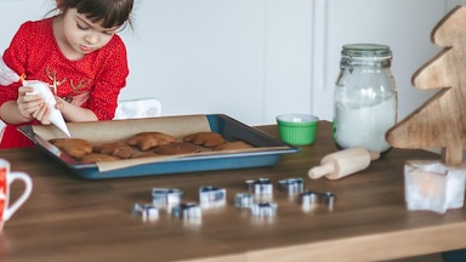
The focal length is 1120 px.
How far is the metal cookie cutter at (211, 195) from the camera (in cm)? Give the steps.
Opposite edges: (199, 196), (226, 196)
True span parallel to the image plane ≈ 4.1 cm
Apparent span = 226 - 199 = 27 px
Depth = focal length · true span / apparent span = 1120 · 4.1 / 27 = 170.1 cm
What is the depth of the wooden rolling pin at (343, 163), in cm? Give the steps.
Opposite edges: (308, 176), (379, 152)
True span parallel to the image plane ≈ 12.2 cm
Apparent span = √((379 - 308)² + (176 - 152)²) = 75 px
Depth = focal length · true span / apparent span = 1120 · 12.2 / 75 = 182.2 cm
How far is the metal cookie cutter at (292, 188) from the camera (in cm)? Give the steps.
Opposite edges: (278, 185), (304, 185)
True span parallel to the image plane ≈ 4.0 cm
Apparent span = 304 - 278 = 26 px
Depth = focal length · true span / apparent span = 1120 · 4.0 / 26 = 172.3 cm
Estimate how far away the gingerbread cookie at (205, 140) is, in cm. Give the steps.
Opposite edges: (184, 137), (226, 142)
True span parallel to the image plane ≈ 7.6 cm
Apparent span = √((226 - 184)² + (142 - 137)²) = 42 px
Depth = focal length · true span / apparent span = 1120 · 7.6 / 42 = 202.7 cm
